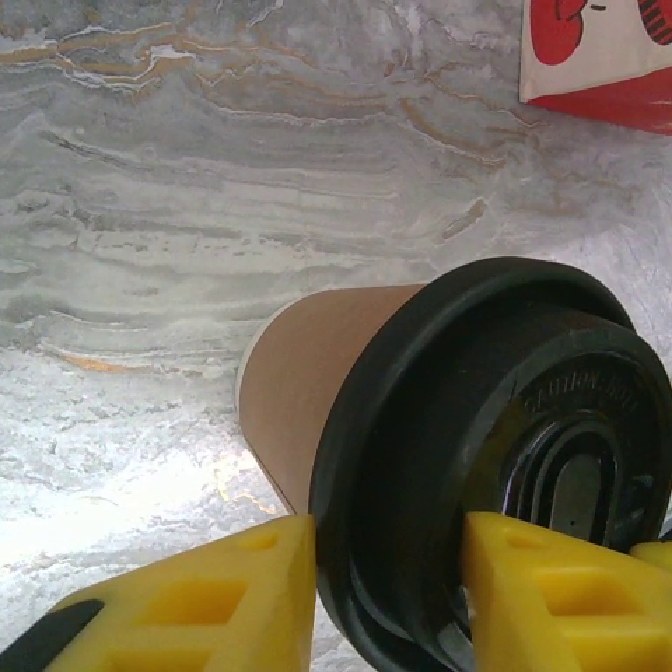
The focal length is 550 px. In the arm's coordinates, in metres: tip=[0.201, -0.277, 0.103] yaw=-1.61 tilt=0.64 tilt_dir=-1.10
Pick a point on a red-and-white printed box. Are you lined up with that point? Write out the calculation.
Red-and-white printed box: pixel (660, 66)
Going straight down, the gripper lands at: (387, 543)
Gap right in the image: about 0.124 m
Gap up in the image: about 0.107 m
Image right, in the arm's axes = (cos(yaw), sin(yaw)) = (cos(-1.61), sin(-1.61)) = (-0.039, -0.999)
Image up, in the arm's axes = (-sin(yaw), cos(yaw)) = (0.999, -0.039)
Move = gap right * image right + gap up * image up = 0.124 * (-0.039, -0.999) + 0.107 * (0.999, -0.039) = (0.102, -0.128) m
Goal = tip + move = (0.201, -0.277) + (0.102, -0.128) = (0.303, -0.405) m
Distance to move = sqrt(0.102^2 + (-0.128)^2) = 0.164 m
Lined up (within 0.02 m)? 0.164 >= 0.02, so no
